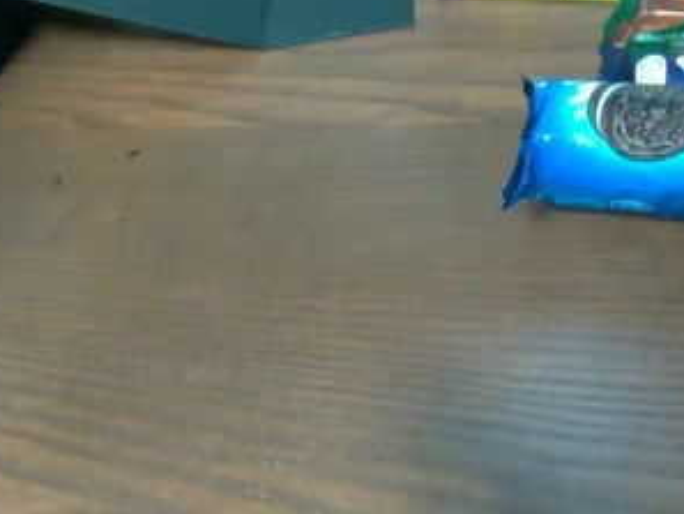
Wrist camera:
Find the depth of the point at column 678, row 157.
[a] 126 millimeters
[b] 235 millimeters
[b] 235 millimeters
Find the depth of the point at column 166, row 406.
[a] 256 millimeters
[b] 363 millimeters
[a] 256 millimeters
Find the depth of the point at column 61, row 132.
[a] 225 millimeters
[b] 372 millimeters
[b] 372 millimeters
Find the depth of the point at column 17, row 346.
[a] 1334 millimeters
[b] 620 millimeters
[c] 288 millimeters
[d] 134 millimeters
[c] 288 millimeters
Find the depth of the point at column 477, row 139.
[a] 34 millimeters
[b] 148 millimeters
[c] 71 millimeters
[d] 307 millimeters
[d] 307 millimeters
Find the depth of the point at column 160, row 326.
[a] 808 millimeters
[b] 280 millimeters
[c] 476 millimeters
[b] 280 millimeters
